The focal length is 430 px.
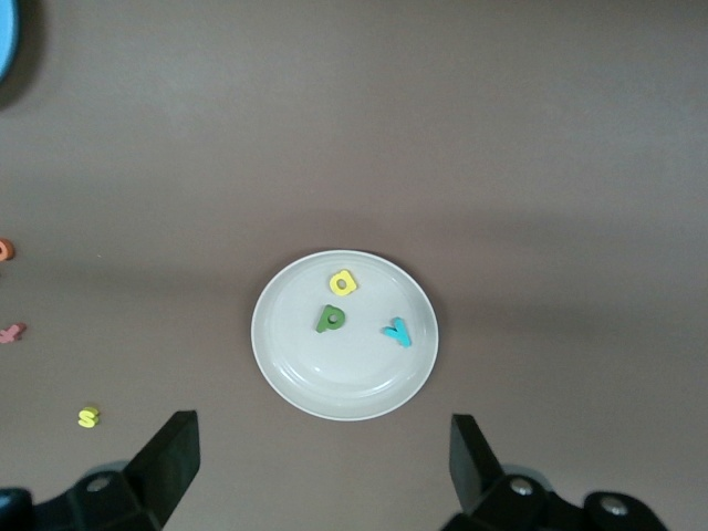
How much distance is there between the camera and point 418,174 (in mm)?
426

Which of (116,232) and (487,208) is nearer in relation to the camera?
(487,208)

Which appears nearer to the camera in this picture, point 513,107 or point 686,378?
point 513,107

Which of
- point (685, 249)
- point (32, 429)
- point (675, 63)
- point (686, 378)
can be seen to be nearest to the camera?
point (675, 63)

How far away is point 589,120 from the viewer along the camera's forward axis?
1.321 feet

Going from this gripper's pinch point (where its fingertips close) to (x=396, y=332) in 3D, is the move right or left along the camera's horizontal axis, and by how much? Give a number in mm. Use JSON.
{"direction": "right", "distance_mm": 54}

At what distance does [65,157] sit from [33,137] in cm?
3.7

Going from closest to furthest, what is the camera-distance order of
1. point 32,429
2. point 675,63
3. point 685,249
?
point 675,63 < point 685,249 < point 32,429

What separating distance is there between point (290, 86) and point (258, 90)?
0.032 metres

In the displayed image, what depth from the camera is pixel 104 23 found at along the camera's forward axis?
40.8 centimetres

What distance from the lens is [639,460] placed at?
1.631 feet

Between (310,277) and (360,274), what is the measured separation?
5.3 centimetres

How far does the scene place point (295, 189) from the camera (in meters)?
0.438

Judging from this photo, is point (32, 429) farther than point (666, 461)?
Yes

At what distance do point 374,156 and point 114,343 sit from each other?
0.372 m

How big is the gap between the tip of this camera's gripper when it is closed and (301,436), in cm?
39.1

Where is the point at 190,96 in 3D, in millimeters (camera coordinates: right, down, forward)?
(-164, -168, 420)

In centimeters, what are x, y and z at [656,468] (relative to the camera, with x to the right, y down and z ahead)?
(35.2, 23.7, 49.8)

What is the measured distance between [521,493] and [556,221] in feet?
1.252

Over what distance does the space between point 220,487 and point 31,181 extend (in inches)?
16.76

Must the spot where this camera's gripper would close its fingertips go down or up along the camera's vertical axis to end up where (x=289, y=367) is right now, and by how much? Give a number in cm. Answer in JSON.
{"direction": "down", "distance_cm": 5.4}

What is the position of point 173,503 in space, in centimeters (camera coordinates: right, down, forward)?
(-5.5, 7.1, 12.8)

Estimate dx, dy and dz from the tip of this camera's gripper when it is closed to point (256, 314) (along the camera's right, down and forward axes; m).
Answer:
(-0.095, -0.010, 0.285)

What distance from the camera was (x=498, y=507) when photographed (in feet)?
0.315

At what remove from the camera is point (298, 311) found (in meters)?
0.468

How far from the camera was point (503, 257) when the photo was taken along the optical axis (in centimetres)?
44.4

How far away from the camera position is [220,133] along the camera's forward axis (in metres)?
0.428
